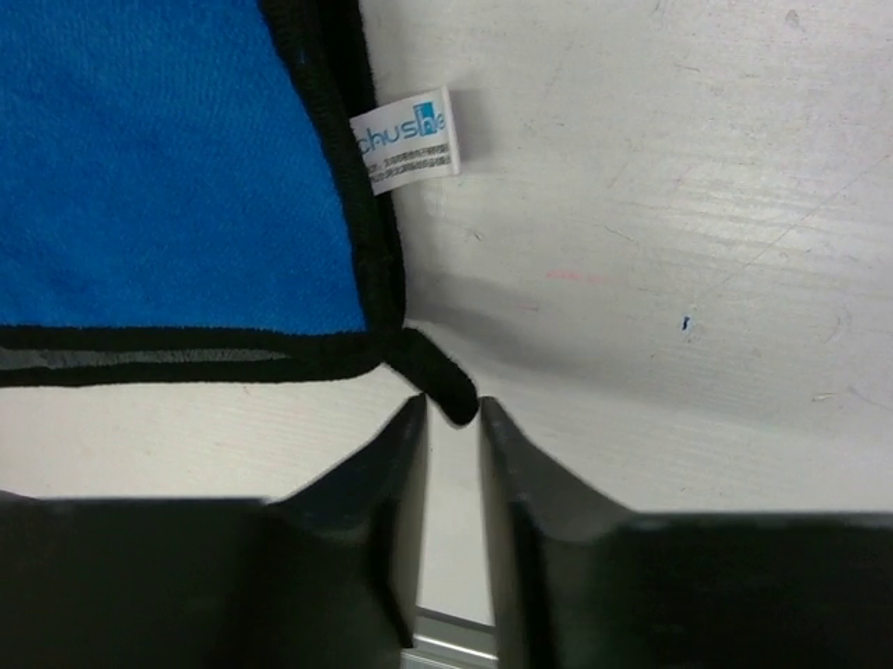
How far do I need to slide sideways to line up with the blue towel located at [154, 167]?
3.3 inches to the left
Robot, how far are your fingertips from the white label?
2.8 inches
